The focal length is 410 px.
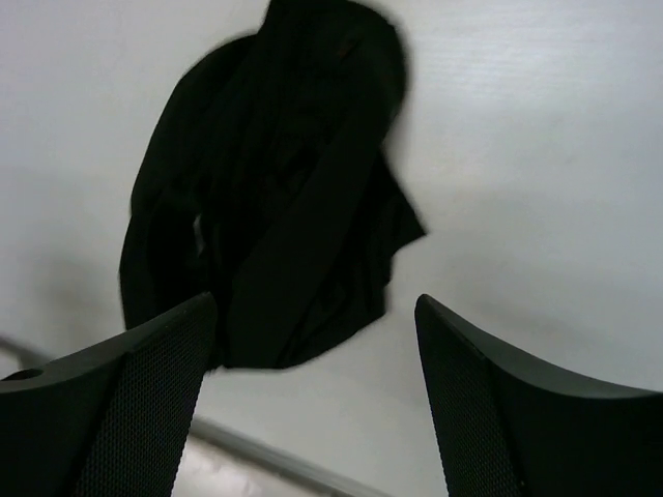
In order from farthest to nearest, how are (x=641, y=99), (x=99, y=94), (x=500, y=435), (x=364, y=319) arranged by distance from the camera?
1. (x=99, y=94)
2. (x=364, y=319)
3. (x=641, y=99)
4. (x=500, y=435)

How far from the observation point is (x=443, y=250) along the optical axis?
0.305m

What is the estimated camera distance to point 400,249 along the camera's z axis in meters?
0.317

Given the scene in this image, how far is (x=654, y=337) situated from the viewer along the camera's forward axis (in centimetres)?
26.2

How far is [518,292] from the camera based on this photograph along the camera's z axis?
29.0 centimetres

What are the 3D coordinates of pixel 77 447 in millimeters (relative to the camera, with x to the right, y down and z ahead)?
(-43, 33, 68)

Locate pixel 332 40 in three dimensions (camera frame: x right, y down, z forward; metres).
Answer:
(-0.001, -0.153, 0.287)

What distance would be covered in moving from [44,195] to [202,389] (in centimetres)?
30.3

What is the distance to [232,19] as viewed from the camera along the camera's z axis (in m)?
0.334

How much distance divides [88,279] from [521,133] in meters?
0.482

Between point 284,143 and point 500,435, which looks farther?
point 284,143

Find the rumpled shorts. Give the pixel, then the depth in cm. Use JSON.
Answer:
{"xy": [280, 186], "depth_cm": 32.8}

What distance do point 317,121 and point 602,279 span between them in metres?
0.227

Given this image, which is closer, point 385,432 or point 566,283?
point 566,283

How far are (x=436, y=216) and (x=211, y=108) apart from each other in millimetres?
208

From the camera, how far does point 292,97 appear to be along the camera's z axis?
307mm

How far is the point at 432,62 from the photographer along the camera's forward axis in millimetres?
281

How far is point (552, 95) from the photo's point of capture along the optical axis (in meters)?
0.257
